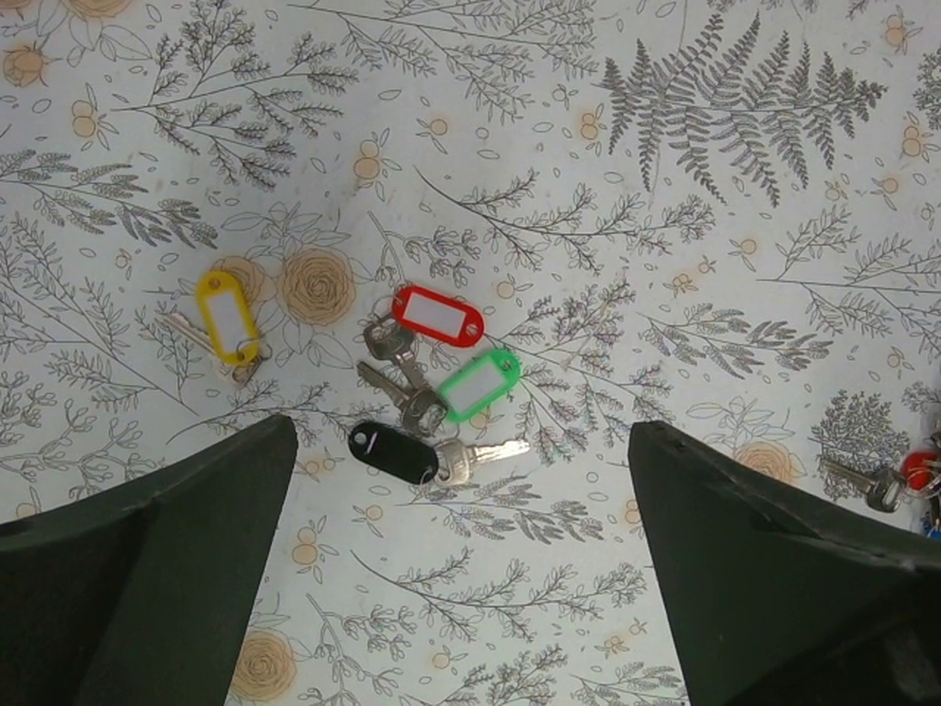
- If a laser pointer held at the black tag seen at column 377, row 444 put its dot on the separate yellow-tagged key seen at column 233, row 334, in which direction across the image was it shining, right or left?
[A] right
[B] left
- B
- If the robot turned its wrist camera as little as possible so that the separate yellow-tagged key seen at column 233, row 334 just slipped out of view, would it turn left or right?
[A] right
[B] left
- A
